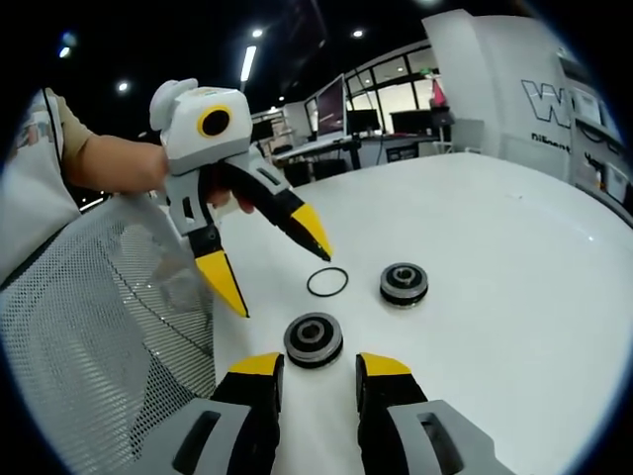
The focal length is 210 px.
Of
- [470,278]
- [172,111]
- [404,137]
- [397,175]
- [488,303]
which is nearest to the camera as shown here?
[172,111]

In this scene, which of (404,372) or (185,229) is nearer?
(404,372)

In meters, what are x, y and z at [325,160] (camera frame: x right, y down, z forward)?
(0.087, -1.126, 2.431)

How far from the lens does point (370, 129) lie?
225.4 centimetres

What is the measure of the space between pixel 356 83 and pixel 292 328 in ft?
15.737

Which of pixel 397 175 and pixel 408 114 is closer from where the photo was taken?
pixel 397 175

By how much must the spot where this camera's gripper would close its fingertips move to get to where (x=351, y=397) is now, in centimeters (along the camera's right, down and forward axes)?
(1.7, 3.1, -1.7)

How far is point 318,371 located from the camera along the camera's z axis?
130 millimetres

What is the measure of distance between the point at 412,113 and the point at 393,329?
3.425 meters

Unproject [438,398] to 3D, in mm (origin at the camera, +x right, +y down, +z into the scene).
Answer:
(74, 91, 90)

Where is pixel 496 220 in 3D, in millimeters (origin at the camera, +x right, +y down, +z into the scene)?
(279, -49, 240)

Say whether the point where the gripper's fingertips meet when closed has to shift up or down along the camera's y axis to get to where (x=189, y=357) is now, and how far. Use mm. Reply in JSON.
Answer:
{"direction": "down", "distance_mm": 95}

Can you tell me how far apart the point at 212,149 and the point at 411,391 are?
19.7 cm

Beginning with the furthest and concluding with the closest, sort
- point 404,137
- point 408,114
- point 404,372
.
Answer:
point 408,114 → point 404,137 → point 404,372

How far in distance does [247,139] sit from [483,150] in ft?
7.953

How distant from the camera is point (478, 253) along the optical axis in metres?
0.191

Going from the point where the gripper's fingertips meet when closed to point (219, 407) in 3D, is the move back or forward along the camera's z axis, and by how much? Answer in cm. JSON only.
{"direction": "back", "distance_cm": 7.6}

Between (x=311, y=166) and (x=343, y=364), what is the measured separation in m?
3.012

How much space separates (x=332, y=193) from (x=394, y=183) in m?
0.151

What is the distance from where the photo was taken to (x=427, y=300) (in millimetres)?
162

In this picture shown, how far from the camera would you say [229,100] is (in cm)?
11.7

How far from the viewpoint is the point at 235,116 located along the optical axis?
5.12 inches

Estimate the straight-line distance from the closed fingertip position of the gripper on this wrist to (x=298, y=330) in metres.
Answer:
0.026

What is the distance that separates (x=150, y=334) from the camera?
206mm

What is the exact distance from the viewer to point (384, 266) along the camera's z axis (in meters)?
0.214

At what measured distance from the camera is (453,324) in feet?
0.438

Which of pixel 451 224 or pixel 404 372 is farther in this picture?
pixel 451 224
